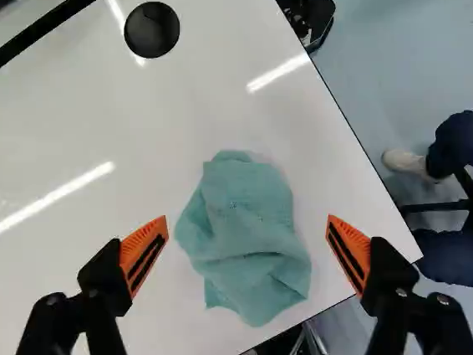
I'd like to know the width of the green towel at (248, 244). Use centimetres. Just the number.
15.0
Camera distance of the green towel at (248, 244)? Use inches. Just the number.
9.2
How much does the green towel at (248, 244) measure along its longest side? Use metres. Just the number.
0.232
